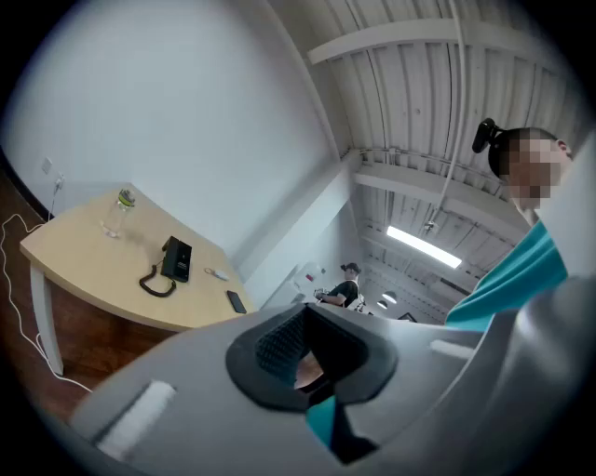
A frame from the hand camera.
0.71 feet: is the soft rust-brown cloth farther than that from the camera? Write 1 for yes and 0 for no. No soft rust-brown cloth in view
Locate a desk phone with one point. (176, 260)
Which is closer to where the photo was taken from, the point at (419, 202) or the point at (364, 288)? The point at (419, 202)
